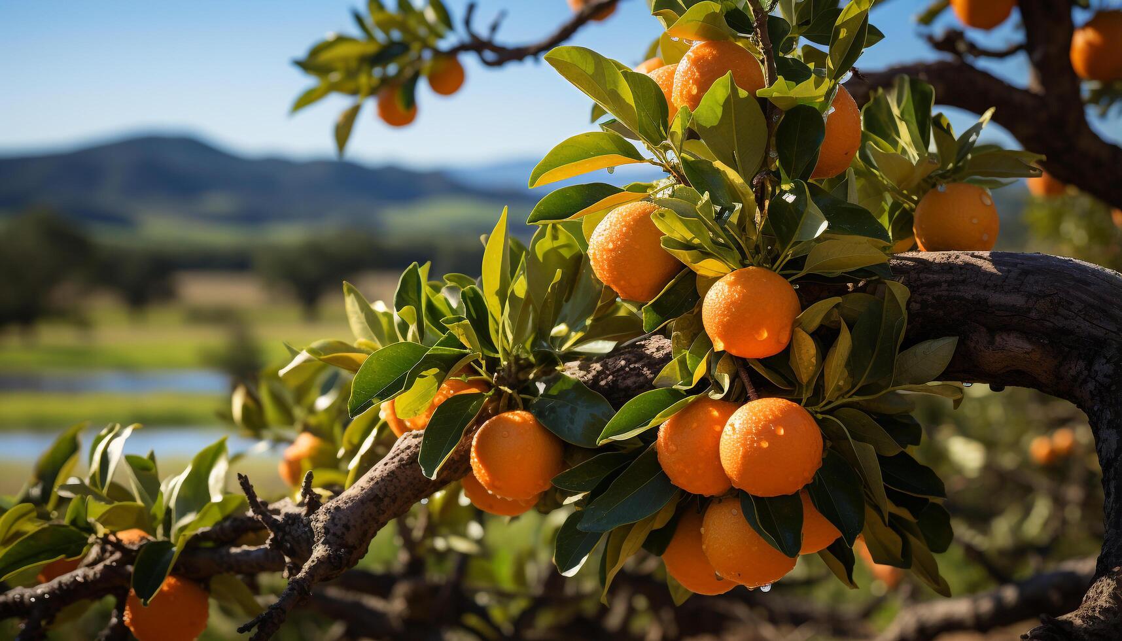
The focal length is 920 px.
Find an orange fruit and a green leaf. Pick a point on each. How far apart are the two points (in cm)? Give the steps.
Orange fruit: at (771, 447), depth ≈ 60.0 cm
Green leaf: at (583, 157), depth ≈ 69.5 cm
Difference in the image plane ≈ 23.7 cm
Depth difference = 69.5 - 60.0 = 9.5 cm
Distance = √(difference in the image plane² + depth difference²) = √(23.7² + 9.5²) = 25.5 cm
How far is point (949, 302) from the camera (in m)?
0.694
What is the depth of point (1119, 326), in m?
0.657
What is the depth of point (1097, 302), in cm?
66.7
